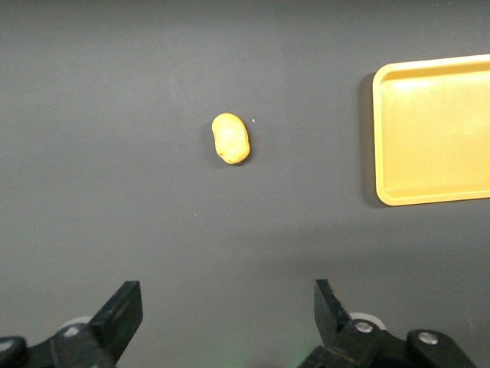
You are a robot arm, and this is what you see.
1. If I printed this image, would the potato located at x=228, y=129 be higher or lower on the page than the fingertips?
higher
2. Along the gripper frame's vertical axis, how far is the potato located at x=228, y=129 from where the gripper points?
up 5.2 in
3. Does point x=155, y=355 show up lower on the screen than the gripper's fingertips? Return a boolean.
true
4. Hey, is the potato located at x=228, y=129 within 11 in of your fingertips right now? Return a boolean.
false
